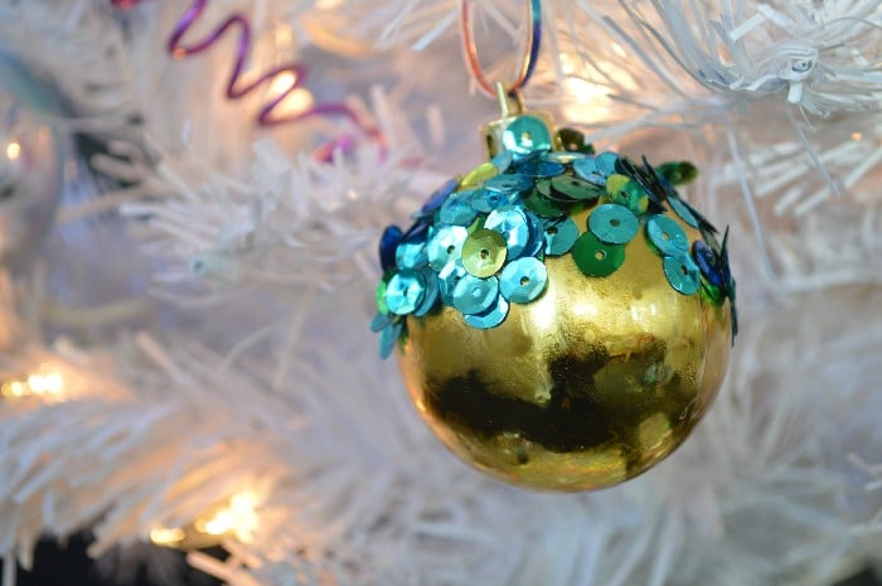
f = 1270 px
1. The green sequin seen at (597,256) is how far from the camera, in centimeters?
15.2 centimeters.
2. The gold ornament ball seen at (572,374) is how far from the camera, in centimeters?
15.1 centimeters.
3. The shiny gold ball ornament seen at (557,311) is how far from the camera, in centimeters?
15.1 centimeters.
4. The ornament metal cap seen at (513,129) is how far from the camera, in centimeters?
16.6 centimeters.
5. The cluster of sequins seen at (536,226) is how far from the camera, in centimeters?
15.3 centimeters.
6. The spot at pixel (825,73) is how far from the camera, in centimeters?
14.6 centimeters.
